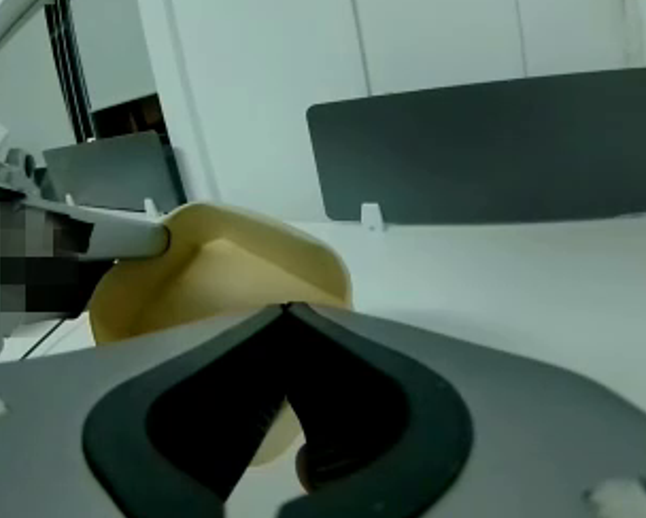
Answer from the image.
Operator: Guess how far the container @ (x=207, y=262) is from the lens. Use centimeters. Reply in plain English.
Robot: The camera sees the container @ (x=207, y=262) at a depth of 24.2 centimeters.
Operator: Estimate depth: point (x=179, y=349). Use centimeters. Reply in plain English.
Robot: Point (x=179, y=349) sits 8.4 centimeters from the camera.
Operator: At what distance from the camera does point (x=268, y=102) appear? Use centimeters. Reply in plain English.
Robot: The estimated depth of point (x=268, y=102) from the camera is 65.3 centimeters.
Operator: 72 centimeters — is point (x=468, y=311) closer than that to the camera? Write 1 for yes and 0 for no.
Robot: 1
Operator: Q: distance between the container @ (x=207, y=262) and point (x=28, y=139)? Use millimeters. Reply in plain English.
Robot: The container @ (x=207, y=262) and point (x=28, y=139) sit about 2106 millimeters from each other.
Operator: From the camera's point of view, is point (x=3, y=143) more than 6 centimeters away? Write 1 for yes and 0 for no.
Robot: 1
